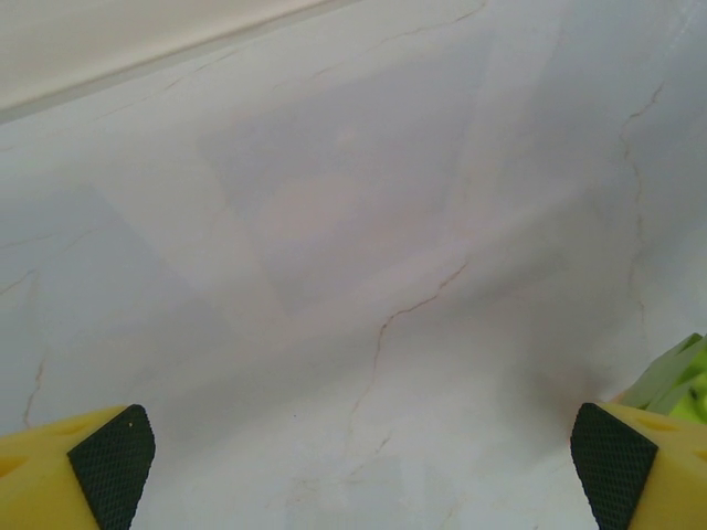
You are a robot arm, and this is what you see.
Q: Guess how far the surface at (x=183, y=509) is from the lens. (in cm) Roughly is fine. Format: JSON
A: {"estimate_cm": 22}
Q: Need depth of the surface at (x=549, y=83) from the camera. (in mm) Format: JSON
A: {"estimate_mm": 347}
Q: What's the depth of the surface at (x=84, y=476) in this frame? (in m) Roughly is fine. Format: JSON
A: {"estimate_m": 0.07}
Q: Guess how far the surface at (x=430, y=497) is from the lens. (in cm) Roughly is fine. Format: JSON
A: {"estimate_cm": 22}
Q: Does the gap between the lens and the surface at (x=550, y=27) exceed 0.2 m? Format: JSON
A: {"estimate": true}
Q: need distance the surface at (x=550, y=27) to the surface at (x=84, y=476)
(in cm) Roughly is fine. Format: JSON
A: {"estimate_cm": 45}
